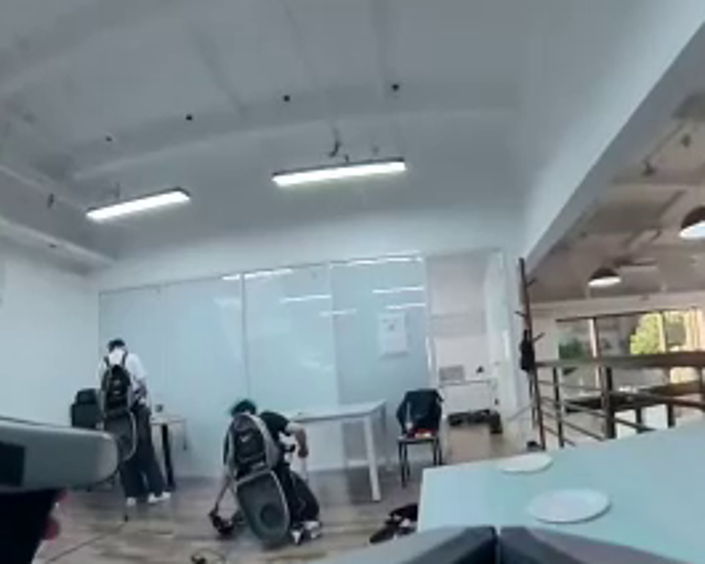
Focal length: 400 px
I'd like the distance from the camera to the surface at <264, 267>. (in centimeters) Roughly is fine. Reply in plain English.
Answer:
The surface at <264, 267> lies at roughly 497 cm from the camera.
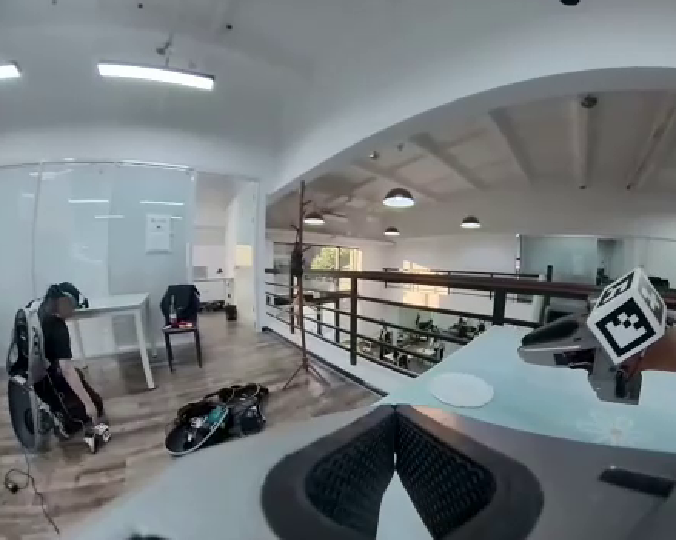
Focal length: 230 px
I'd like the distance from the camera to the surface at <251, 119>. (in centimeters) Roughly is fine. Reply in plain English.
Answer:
The surface at <251, 119> lies at roughly 327 cm from the camera.
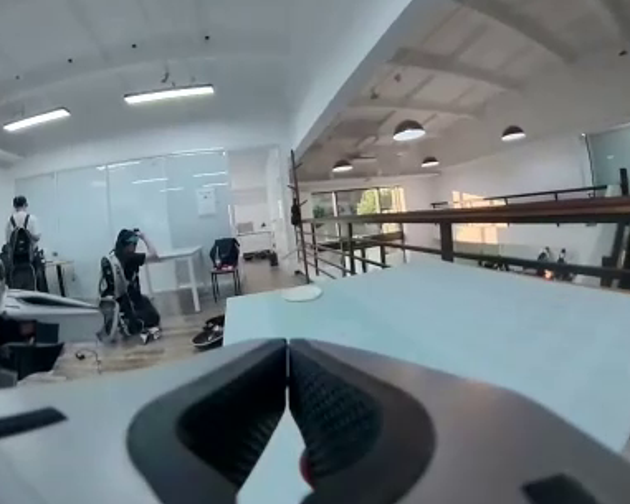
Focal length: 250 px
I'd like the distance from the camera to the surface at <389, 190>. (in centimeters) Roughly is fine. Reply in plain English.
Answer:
The surface at <389, 190> lies at roughly 605 cm from the camera.
